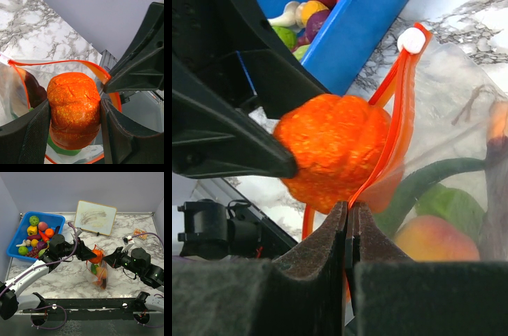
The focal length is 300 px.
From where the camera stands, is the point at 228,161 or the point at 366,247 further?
the point at 228,161

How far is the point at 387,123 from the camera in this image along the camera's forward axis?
164mm

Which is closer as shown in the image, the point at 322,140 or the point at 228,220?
the point at 322,140

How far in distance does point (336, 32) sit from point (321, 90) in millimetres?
305

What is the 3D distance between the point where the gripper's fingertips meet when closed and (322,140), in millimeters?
36

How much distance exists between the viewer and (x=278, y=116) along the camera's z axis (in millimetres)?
222

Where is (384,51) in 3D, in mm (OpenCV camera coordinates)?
(79, -201, 521)

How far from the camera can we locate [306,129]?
15.8cm

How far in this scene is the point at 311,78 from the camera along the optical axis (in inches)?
7.58

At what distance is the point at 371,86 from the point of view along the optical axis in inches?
20.42

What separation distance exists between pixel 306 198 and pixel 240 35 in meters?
0.112

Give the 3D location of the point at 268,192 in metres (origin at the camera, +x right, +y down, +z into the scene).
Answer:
(-0.140, 0.049, 0.614)

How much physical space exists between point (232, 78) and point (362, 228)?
16.0 cm

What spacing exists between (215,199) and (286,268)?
2.302ft

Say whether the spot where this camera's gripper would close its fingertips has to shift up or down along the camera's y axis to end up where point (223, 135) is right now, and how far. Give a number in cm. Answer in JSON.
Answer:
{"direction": "up", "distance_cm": 3.7}

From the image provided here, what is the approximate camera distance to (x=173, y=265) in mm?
35

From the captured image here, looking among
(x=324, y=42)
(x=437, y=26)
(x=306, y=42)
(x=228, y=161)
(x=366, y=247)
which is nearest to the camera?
(x=366, y=247)

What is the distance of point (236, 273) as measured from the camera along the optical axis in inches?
1.33

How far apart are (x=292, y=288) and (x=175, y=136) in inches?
6.32

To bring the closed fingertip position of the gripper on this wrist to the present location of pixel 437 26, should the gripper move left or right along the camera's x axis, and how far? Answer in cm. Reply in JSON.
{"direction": "right", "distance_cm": 14.8}

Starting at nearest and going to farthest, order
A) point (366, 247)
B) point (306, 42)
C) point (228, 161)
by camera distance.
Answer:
point (366, 247)
point (228, 161)
point (306, 42)

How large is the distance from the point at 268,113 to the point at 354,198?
114 mm

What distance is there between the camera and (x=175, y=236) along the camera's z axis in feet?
1.487

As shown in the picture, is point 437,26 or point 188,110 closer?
point 188,110

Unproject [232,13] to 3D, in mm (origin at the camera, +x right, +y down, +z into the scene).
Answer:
(-65, -94, 190)

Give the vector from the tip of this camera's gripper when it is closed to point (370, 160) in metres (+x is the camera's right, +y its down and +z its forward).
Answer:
(0.010, -0.023, 0.006)

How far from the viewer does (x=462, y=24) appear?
1.443 feet
